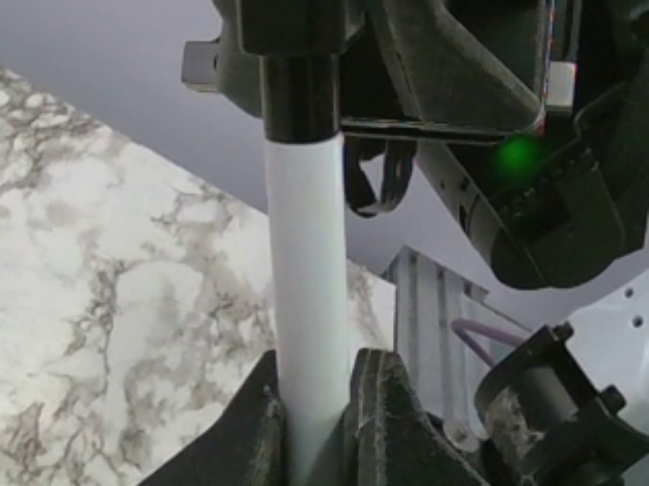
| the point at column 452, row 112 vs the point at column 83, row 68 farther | The point at column 83, row 68. |
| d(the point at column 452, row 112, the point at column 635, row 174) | 0.165 m. |
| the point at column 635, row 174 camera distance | 0.294 m. |
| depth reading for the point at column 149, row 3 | 0.696 m. |
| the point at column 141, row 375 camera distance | 0.507 m. |
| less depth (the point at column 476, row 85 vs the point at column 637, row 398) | The point at column 476, row 85. |
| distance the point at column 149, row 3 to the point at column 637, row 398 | 0.471 m. |
